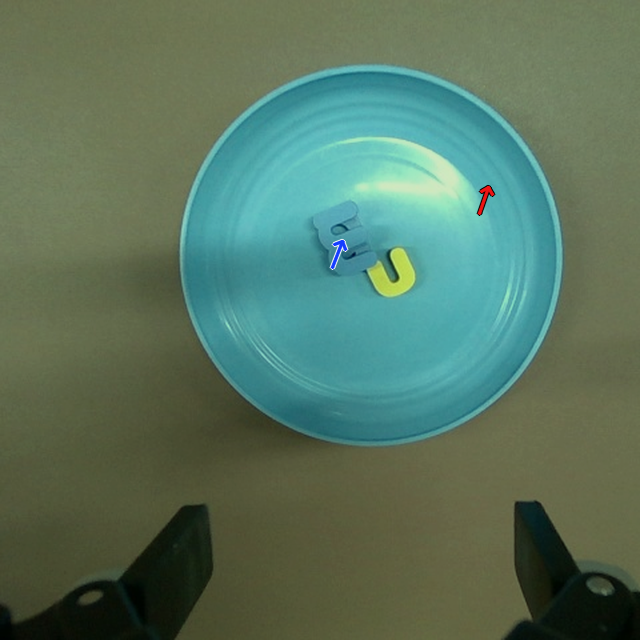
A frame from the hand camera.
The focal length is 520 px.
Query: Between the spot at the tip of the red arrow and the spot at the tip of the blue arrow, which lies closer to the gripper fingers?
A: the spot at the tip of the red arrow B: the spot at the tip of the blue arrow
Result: B
